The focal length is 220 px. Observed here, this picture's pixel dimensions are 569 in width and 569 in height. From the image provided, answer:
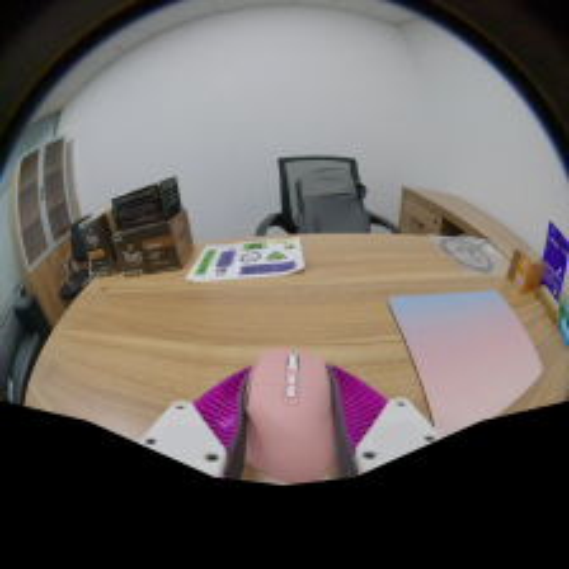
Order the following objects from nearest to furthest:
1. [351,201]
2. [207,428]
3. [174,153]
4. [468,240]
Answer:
1. [207,428]
2. [468,240]
3. [351,201]
4. [174,153]

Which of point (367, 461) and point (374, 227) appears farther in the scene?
point (374, 227)

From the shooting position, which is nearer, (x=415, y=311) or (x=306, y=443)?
(x=306, y=443)

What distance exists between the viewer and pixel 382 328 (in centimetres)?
24.0

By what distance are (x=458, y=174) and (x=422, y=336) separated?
1926 mm

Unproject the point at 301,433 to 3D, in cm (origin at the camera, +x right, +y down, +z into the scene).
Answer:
(0.9, 8.0, 9.9)

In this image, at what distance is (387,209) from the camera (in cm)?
154.2

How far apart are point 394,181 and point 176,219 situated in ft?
5.32

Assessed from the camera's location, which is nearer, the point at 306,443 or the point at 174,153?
the point at 306,443

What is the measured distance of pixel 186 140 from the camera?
125.4 cm

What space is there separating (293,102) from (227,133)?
510mm

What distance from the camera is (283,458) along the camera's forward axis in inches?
3.70

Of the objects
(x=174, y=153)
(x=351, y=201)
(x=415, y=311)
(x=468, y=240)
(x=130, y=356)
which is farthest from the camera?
(x=174, y=153)

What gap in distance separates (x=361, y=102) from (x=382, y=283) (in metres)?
1.56

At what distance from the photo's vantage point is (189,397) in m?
0.18

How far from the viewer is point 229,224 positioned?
64.06 inches

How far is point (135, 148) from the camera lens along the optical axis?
1215 mm

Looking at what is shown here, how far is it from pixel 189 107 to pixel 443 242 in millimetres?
1738

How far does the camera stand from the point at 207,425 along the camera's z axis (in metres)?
0.08

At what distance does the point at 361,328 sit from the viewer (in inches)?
9.58

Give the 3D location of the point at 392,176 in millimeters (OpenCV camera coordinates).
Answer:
(813, -812, 1397)

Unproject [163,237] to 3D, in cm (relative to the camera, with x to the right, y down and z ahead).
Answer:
(-21.5, -8.3, 34.8)

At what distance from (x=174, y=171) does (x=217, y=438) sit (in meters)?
1.79
